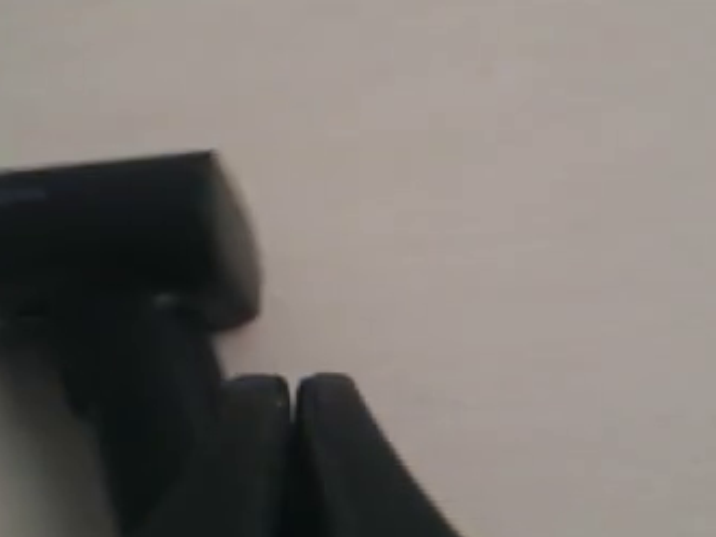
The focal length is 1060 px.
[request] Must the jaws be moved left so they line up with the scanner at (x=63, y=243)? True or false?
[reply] true
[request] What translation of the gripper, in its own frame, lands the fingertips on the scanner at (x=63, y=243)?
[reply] left: 5.9 centimeters, down: 4.7 centimeters, forward: 15.7 centimeters
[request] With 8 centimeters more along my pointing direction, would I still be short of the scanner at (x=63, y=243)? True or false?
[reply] true
